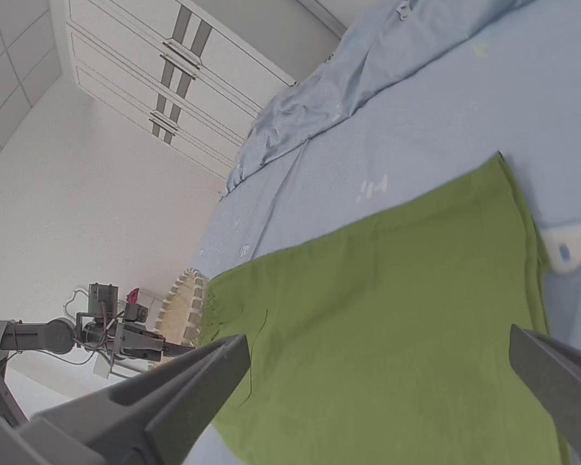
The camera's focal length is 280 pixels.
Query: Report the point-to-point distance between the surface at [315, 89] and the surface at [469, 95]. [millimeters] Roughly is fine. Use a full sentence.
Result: The surface at [469, 95] lies at a distance from the surface at [315, 89] of about 420 millimeters.
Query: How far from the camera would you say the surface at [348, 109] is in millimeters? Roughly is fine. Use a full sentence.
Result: The camera is separated from the surface at [348, 109] by 503 millimeters.
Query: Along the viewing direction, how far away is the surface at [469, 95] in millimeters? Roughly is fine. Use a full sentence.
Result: From the viewpoint of this photo, the surface at [469, 95] is 240 millimeters away.
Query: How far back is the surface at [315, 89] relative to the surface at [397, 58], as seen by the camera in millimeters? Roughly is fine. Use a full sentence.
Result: In this image, the surface at [315, 89] is behind the surface at [397, 58] by roughly 212 millimeters.
